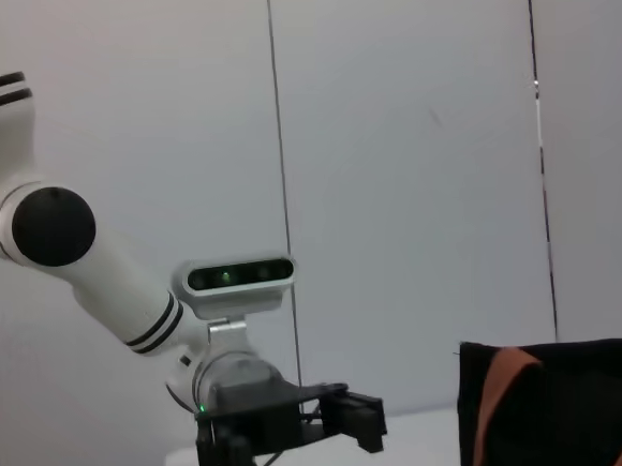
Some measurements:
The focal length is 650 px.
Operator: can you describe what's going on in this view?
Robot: a white robot arm with black bands reaches in from the left, with a camera-like sensor and a dark gripper at its end. behind it is a pale wall with thin vertical seams. at the lower right there's a black object with an orange strip on it.
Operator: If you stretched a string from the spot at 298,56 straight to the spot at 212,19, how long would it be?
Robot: 0.126 m.
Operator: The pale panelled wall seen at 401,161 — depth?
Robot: 0.943 m.
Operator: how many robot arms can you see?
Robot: just one
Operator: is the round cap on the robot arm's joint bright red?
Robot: no, it's black
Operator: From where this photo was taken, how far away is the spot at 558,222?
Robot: 0.965 m.
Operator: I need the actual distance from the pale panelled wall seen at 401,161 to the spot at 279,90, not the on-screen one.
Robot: 0.203 m.
